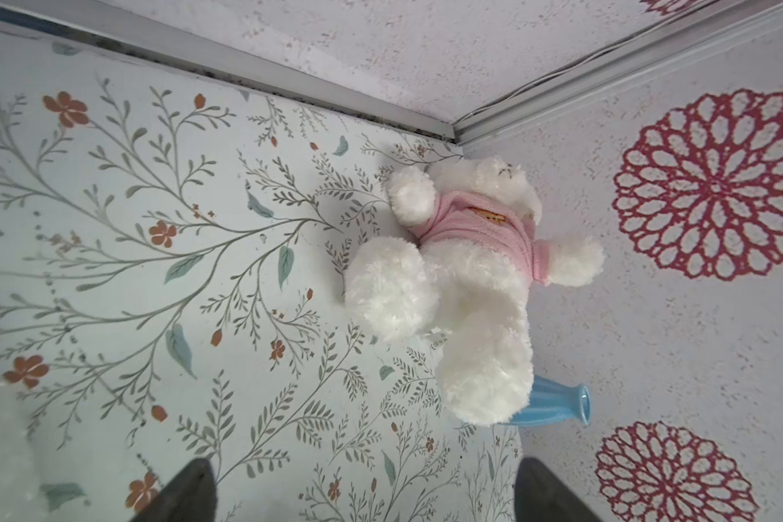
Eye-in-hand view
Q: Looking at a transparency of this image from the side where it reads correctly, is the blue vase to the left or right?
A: right
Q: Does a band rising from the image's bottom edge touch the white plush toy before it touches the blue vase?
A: no
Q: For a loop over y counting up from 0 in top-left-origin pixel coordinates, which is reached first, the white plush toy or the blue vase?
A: the white plush toy
